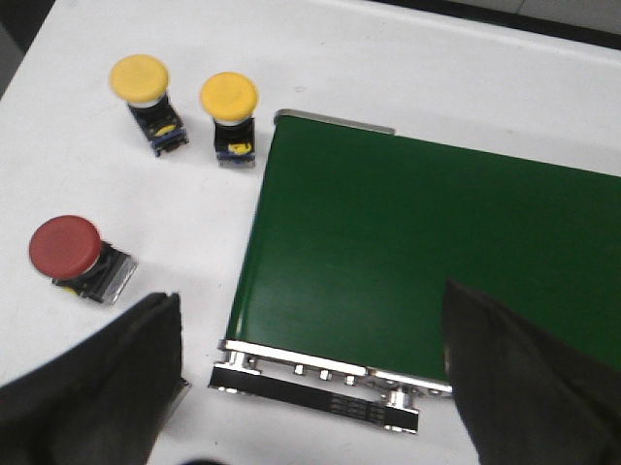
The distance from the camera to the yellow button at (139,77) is 311 mm.
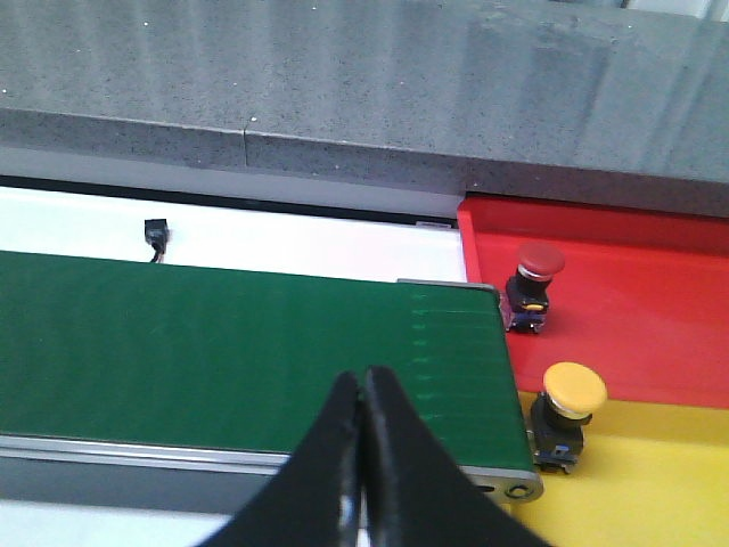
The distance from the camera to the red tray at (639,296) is 535 mm.
